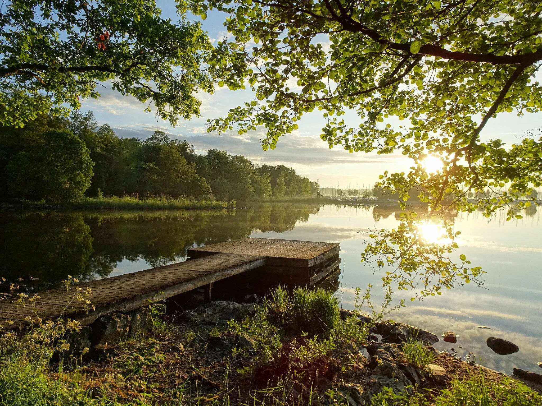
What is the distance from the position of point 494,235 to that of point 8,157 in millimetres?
39566

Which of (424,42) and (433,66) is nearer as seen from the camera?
(424,42)

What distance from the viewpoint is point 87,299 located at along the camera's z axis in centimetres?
342

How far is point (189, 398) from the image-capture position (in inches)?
116

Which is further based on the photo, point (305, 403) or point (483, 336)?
point (483, 336)

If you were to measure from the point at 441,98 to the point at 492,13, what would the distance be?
96 cm

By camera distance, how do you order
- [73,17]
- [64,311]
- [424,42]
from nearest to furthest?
[424,42] < [64,311] < [73,17]

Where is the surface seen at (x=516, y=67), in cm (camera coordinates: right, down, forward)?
(240, -132, 308)

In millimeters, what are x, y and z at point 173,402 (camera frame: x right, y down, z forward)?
(-884, 1819, 2859)

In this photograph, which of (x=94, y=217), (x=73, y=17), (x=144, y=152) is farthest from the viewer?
(x=144, y=152)

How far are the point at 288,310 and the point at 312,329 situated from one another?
2.82 ft

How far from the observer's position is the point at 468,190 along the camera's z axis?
3.44 metres

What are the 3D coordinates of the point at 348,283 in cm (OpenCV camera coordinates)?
(225, 234, 912)

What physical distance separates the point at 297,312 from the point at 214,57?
13.7ft

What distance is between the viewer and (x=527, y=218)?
38.8 metres

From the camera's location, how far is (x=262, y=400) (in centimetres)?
319

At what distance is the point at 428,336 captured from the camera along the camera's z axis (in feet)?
18.3

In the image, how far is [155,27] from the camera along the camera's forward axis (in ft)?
31.3

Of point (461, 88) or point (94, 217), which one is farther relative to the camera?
point (94, 217)

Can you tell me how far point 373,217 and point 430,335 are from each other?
27.9 metres

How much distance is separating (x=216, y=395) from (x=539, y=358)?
5315mm

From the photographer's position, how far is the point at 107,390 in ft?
8.38

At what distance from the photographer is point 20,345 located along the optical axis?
9.09 feet
